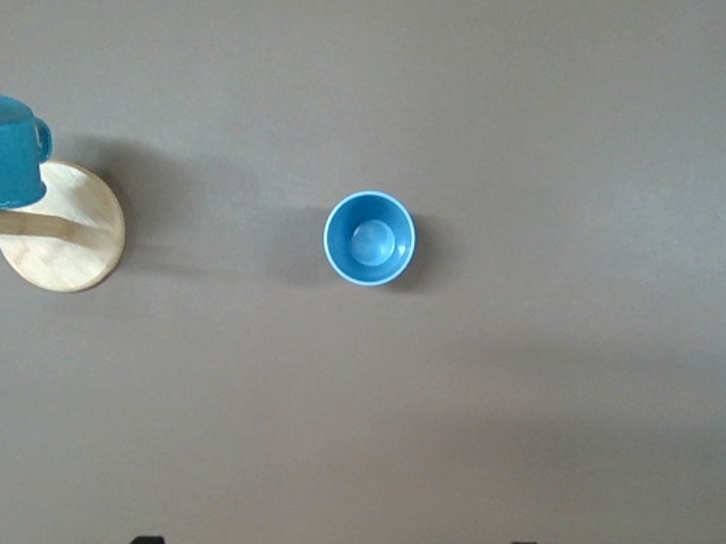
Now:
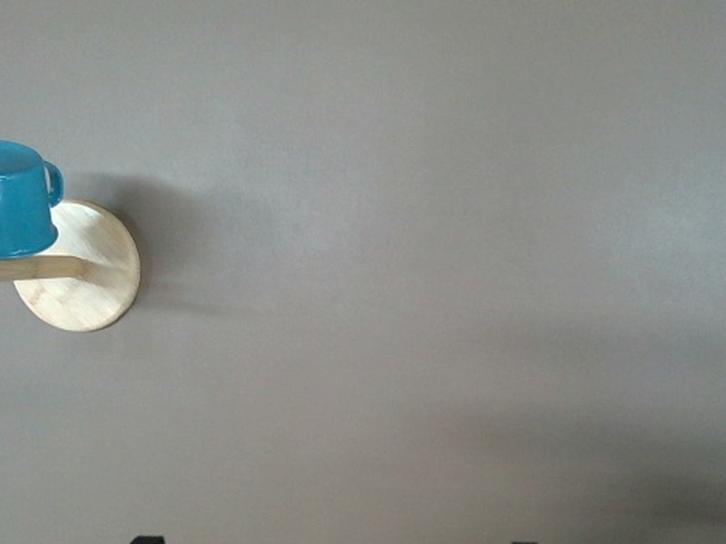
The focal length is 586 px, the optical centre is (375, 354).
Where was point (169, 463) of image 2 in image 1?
[150, 423]
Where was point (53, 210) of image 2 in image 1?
[41, 166]
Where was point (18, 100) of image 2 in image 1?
[4, 59]
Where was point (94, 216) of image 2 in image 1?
[80, 177]
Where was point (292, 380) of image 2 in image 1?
[274, 343]
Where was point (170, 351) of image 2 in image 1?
[154, 313]
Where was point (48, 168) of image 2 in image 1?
[38, 123]
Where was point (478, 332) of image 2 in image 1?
[453, 299]
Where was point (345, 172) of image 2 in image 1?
[328, 141]
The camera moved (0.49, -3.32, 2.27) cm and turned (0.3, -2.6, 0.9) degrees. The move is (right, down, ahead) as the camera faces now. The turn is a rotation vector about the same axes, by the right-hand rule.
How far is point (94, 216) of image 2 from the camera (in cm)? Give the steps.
Match in image 1: (80, 177)
Lens distortion: small
With the camera's turn undone = (80, 177) rotated by (-0.3, 2.6, -0.9) degrees = (110, 188)
Parallax in y = 188 - 216 = -28 px
Pixels from centre = 188 - 354 = -166 px
Depth = (focal length * move down - pixels from centre * move ahead) / parallax = (586 * (-3.32) - (-166) * 2.27) / (-28) = (-1945.52 - (-376.82)) / (-28) = -1568.7 / (-28) = 56.0 cm
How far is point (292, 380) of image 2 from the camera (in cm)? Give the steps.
Match in image 1: (274, 343)
Lens distortion: small
With the camera's turn undone = (274, 343) rotated by (-0.3, 2.6, -0.9) degrees = (301, 348)
Parallax in y = 348 - 380 = -32 px
Pixels from centre = 348 - 354 = -6 px
Depth = (focal length * move down - pixels from centre * move ahead) / parallax = (586 * (-3.32) - (-6) * 2.27) / (-32) = (-1945.52 - (-13.62)) / (-32) = -1931.9 / (-32) = 60.4 cm
